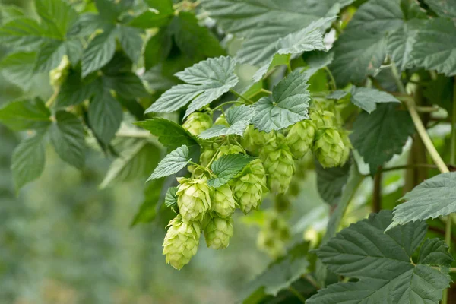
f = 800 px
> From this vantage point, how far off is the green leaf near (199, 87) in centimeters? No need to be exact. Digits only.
56
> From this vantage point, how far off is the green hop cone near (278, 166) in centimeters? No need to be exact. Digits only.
53
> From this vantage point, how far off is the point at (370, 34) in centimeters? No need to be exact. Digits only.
65
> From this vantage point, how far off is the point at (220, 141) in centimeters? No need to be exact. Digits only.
54
